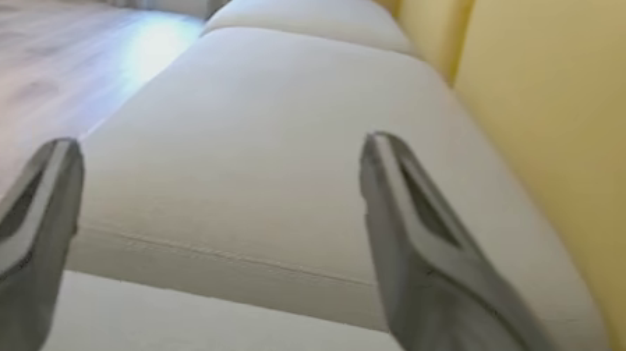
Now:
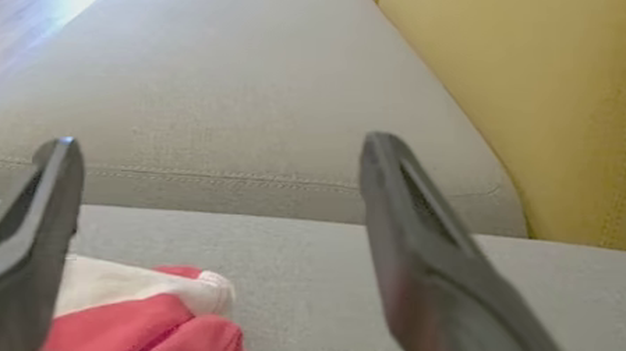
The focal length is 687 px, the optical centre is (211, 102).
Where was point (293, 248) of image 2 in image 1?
out of view
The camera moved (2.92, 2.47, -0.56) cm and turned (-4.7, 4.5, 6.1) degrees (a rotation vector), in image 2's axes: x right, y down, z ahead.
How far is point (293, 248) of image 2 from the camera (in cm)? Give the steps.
Match in image 1: out of view, so can't triangulate
Depth by eye ≈ 42.0 cm
